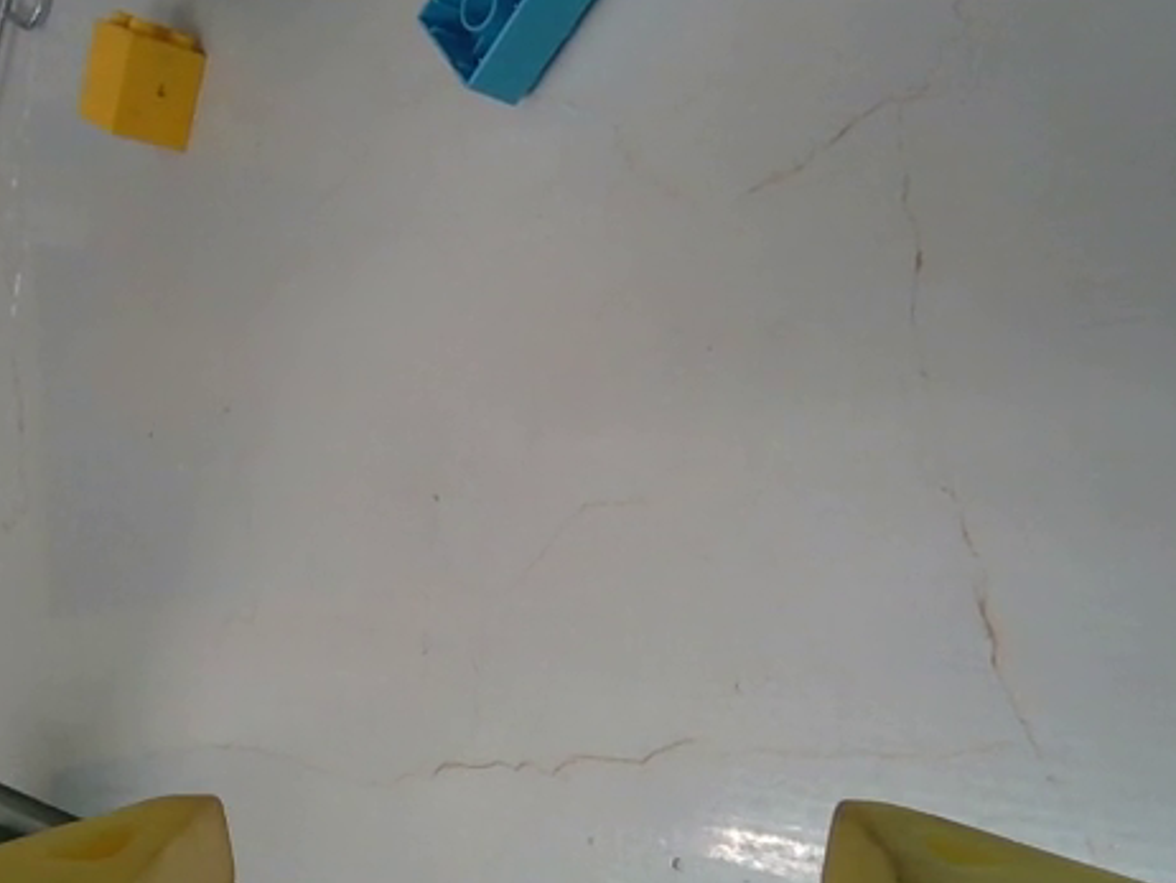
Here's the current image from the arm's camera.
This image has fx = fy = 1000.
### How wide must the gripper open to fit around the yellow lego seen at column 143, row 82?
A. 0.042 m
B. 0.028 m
A. 0.042 m

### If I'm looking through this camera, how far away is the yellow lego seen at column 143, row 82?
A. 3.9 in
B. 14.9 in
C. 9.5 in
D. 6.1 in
B. 14.9 in

